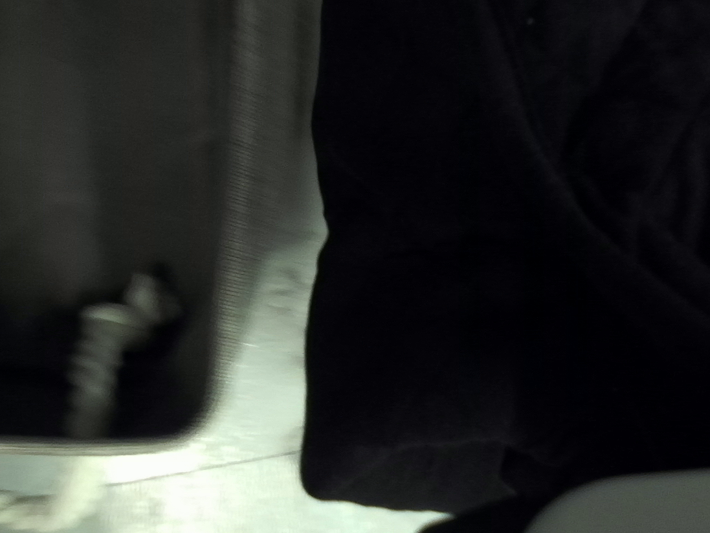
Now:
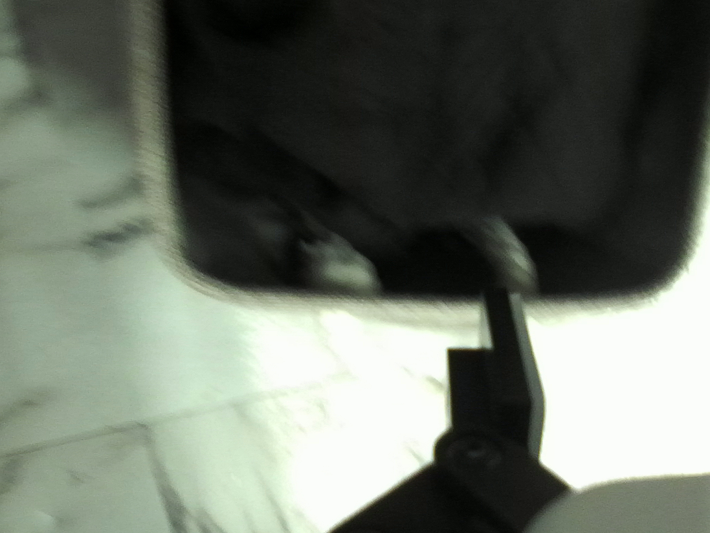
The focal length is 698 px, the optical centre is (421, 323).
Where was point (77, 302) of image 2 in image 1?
out of view
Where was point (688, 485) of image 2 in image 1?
on the gripper
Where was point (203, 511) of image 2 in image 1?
out of view
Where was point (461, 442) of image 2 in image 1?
on the gripper
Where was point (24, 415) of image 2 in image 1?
out of view
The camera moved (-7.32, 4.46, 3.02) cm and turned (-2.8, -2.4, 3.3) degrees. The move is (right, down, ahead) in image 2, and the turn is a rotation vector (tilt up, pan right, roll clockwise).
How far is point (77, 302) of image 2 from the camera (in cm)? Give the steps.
Match in image 1: out of view, so can't triangulate
Depth by eye ≈ 35.7 cm
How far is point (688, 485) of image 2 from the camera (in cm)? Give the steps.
Match in image 1: it moves with the camera, so can't triangulate
Depth by eye ≈ 7.6 cm
